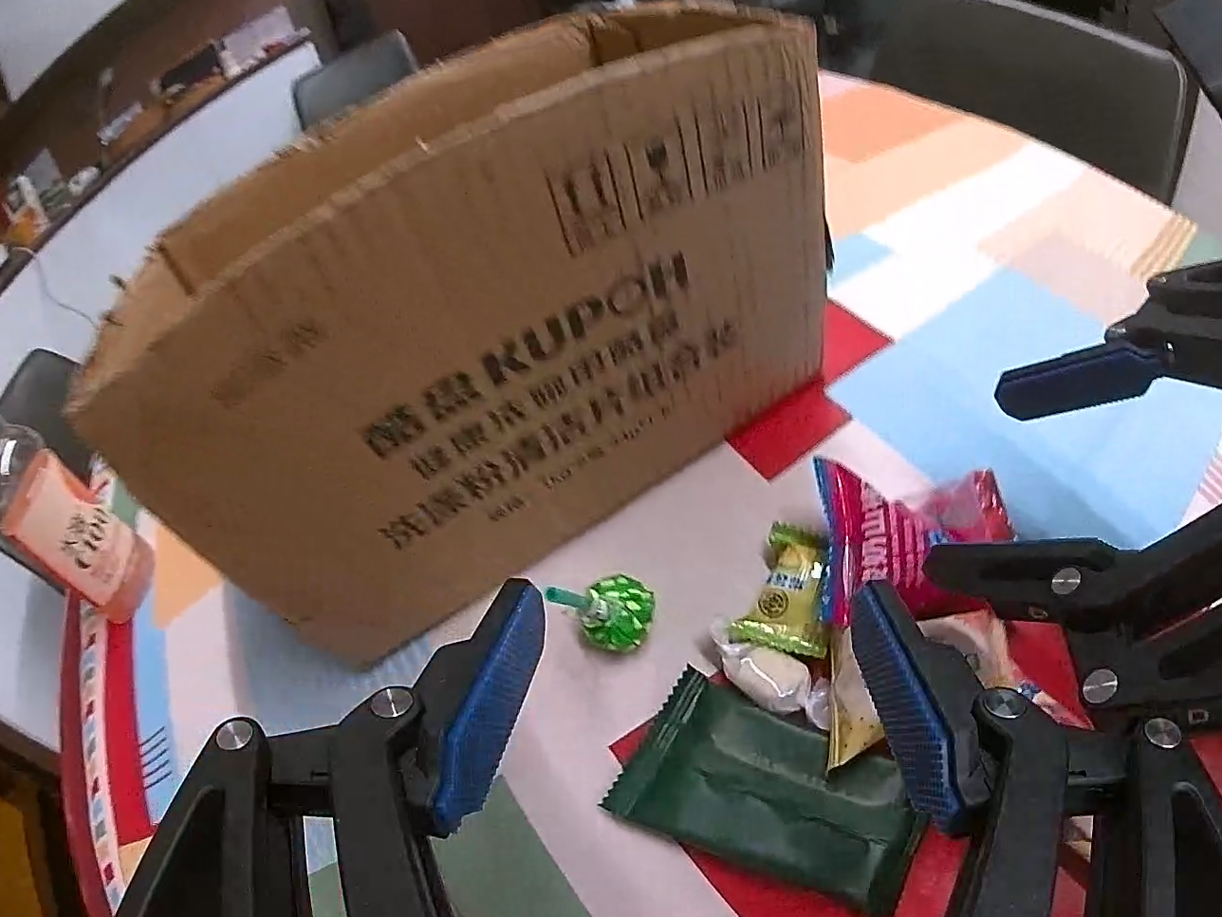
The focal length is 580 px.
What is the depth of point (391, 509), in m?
0.15
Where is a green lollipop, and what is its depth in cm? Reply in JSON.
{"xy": [619, 615], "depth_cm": 17.6}
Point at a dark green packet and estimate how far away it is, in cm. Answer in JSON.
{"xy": [778, 790], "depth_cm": 14.5}
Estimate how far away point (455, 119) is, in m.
0.22
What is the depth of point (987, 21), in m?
0.47
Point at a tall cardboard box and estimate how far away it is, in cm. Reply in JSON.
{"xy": [475, 326], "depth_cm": 13.9}
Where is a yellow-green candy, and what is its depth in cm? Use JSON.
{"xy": [788, 591], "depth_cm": 18.1}
